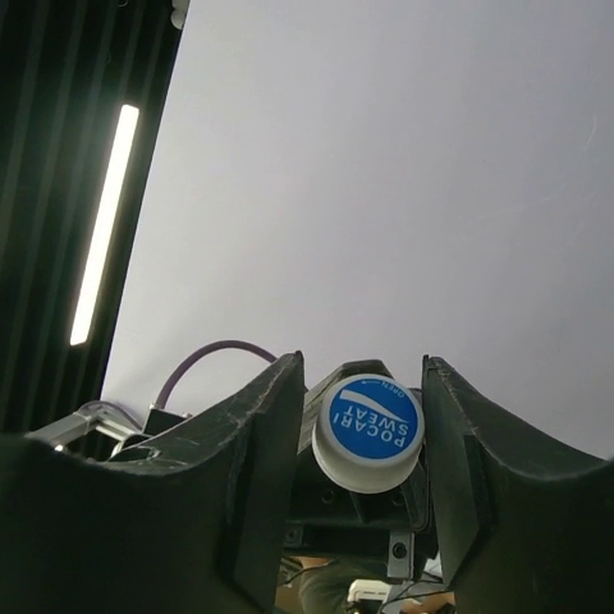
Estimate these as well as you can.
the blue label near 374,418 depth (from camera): 131 millimetres
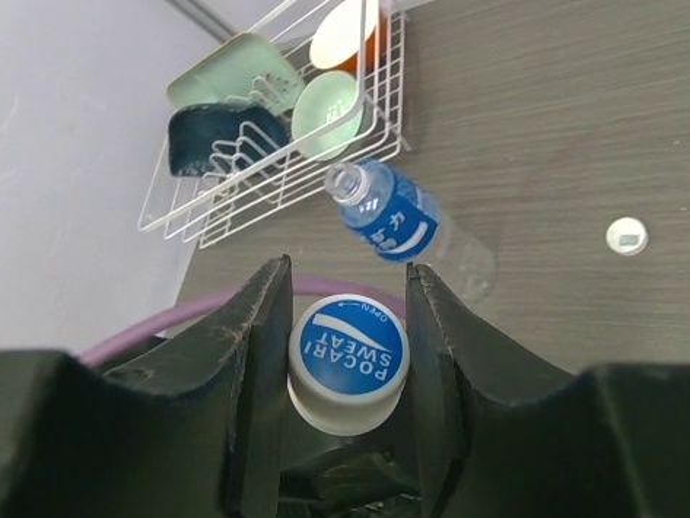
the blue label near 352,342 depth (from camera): 129 millimetres
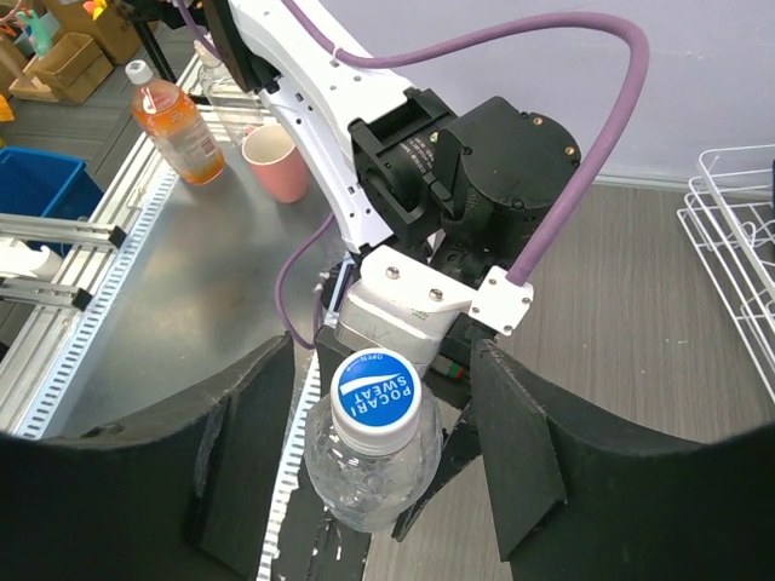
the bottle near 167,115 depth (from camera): 689 millimetres
